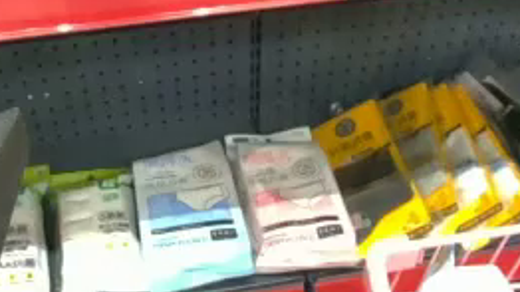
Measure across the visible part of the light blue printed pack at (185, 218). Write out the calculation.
Actual span ≈ 11.4 cm
Edge pixels: (139, 229), (238, 206)
Span in pixels = √((238 - 139)² + (229 - 206)²) = 102 px
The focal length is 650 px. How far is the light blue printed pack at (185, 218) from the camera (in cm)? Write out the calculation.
Depth = focal length × actual span / span in pixels = 650 × 11.4 / 102 = 72.6 cm
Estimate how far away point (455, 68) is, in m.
0.89
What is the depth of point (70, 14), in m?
0.43
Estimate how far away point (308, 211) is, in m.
0.74
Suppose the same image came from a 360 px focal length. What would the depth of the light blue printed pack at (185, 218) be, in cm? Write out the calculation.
Depth = focal length × actual span / span in pixels = 360 × 11.4 / 102 = 40.2 cm
